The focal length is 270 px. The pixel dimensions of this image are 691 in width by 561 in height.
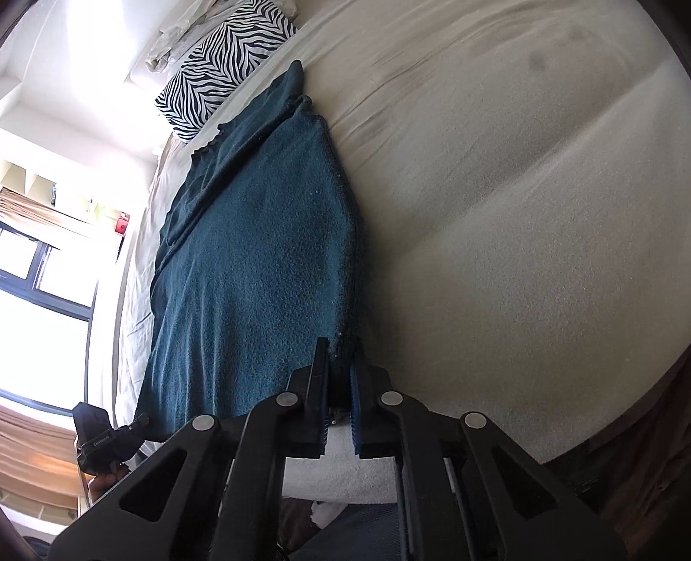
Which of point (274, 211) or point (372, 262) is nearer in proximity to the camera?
point (372, 262)

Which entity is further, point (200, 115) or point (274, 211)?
point (200, 115)

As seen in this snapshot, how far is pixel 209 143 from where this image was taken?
0.496 m

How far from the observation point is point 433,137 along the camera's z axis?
0.559 feet

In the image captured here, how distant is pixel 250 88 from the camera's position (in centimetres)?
52.6

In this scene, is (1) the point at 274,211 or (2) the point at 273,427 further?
(1) the point at 274,211

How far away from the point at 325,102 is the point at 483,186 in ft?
0.764

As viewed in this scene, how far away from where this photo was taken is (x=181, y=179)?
0.610m

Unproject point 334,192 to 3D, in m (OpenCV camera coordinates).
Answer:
(-0.008, -0.066, 0.195)

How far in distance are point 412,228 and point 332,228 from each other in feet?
0.180

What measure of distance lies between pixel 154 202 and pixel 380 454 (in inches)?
43.33

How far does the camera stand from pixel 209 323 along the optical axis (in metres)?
0.260

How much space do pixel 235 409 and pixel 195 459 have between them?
0.176m

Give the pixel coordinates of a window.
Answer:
(33, 274)

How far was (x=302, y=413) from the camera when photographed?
0.244ft

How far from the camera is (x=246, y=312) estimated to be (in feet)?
0.733

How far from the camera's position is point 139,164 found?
1.781 meters

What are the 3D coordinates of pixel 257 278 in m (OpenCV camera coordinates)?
(-0.075, -0.001, 0.223)
